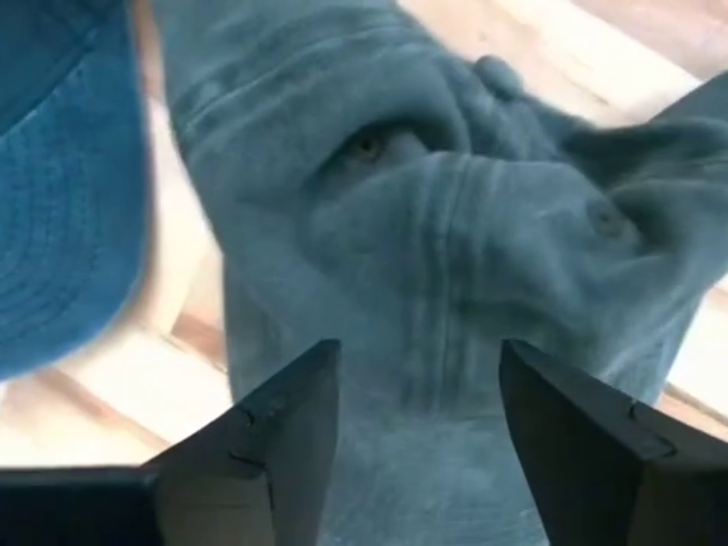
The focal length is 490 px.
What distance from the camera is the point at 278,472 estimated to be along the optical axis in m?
0.06

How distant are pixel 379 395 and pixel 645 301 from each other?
7.7 centimetres

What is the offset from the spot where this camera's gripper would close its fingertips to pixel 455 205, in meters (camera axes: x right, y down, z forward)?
(0.008, -0.035, 0.007)

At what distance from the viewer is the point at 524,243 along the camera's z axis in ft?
0.37

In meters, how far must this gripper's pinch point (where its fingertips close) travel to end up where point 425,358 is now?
0.03

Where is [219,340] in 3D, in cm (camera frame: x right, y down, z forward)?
(-5.9, 2.8, 20.4)

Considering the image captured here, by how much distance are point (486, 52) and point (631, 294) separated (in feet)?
0.33

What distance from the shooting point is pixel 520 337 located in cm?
12.3

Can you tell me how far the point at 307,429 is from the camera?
0.07 metres

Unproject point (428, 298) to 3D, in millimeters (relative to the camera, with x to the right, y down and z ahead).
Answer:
(17, 6, 127)

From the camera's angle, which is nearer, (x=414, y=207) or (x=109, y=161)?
(x=414, y=207)

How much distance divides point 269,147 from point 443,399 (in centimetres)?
8.4

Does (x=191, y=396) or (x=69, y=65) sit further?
(x=191, y=396)

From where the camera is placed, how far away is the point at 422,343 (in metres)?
0.13

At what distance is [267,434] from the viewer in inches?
2.53

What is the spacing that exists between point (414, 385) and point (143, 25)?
6.42 inches

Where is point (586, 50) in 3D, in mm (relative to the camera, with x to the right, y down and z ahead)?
(75, -75, 162)

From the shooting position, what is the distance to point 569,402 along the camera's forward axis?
0.07 meters

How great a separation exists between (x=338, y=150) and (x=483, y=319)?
5.7 centimetres

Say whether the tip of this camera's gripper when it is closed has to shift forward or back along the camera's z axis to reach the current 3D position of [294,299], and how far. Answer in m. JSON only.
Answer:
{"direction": "forward", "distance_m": 0.032}

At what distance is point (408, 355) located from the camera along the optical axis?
13.6cm

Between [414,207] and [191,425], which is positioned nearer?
[414,207]

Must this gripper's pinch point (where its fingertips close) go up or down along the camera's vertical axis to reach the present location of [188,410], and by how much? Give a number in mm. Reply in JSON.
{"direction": "down", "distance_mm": 40}

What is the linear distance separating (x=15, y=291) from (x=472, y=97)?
0.17m

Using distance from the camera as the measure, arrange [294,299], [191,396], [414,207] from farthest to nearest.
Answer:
[191,396] → [294,299] → [414,207]

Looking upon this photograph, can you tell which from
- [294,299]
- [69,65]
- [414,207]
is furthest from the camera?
[69,65]

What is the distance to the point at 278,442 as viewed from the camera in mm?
63
